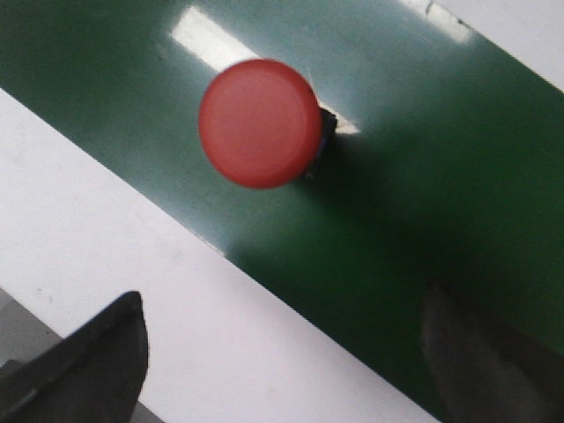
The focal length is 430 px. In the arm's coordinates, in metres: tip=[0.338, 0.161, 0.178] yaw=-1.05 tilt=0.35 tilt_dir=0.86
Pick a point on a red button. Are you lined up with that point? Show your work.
Red button: at (259, 107)
Going straight down, the gripper lands at: (307, 264)
Offset right in the picture ≈ -0.002 m
Offset up in the picture ≈ 0.053 m
Picture right, in the arm's axes = (cos(yaw), sin(yaw)) = (cos(-1.05), sin(-1.05)) = (0.498, -0.867)
Picture up, in the arm's axes = (-sin(yaw), cos(yaw)) = (0.867, 0.498)
Move = offset right * picture right + offset up * picture up = -0.002 * (0.498, -0.867) + 0.053 * (0.867, 0.498) = (0.045, 0.028) m
New position = tip + move = (0.338, 0.161) + (0.045, 0.028) = (0.383, 0.189) m
Distance to move = sqrt(0.045^2 + 0.028^2) = 0.053 m
Lined up (within 0.02 m)? 0.053 >= 0.02, so no
